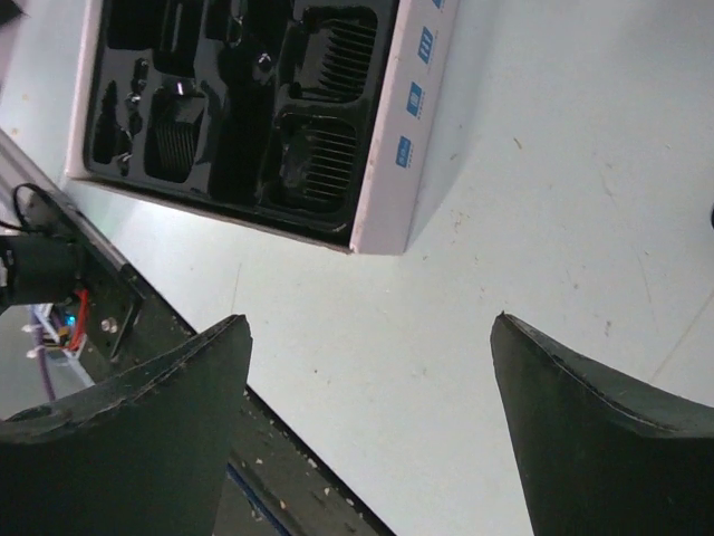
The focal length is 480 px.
In the depth comparison of the comb near [325, 156] and the spot at pixel [636, 213], the closer one is the spot at pixel [636, 213].
Between the spot at pixel [330, 361] and the spot at pixel [683, 30], the greater distance from the camera belongs to the spot at pixel [330, 361].
Seen from the camera, the box near [411, 112] lies at a depth of 26.1 cm.
The segment joining the comb near [325, 156] and the box near [411, 112] has a length of 5.4 cm.
Seen from the camera, of the spot at pixel [698, 158] and the spot at pixel [466, 353] the further one is the spot at pixel [466, 353].
Checking the spot at pixel [640, 176] against the spot at pixel [471, 166], the farther from the camera turns out to be the spot at pixel [471, 166].
